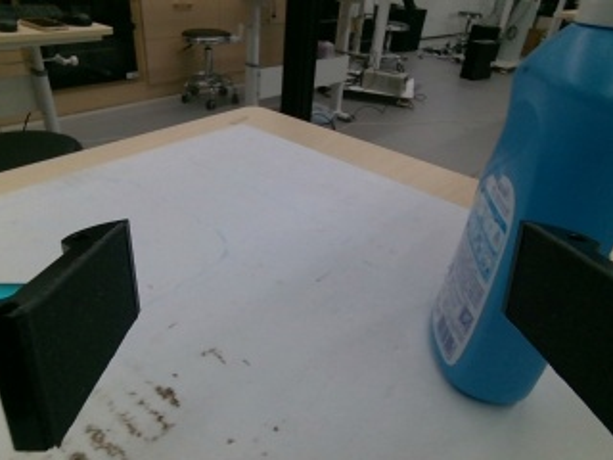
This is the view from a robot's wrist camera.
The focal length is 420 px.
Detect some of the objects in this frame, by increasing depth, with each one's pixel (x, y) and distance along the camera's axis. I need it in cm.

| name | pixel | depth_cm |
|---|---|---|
| black round stool | [209, 83] | 280.5 |
| black round stool | [393, 27] | 318.8 |
| black trash bin | [479, 54] | 346.5 |

